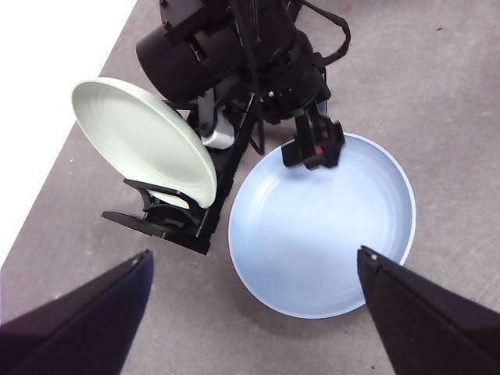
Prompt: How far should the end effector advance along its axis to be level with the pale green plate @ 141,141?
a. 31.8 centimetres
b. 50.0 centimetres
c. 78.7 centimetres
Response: a

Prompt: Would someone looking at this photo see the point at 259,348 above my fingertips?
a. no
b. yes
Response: a

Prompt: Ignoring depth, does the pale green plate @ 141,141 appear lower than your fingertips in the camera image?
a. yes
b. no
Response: b

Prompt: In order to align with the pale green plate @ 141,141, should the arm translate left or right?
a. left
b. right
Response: a

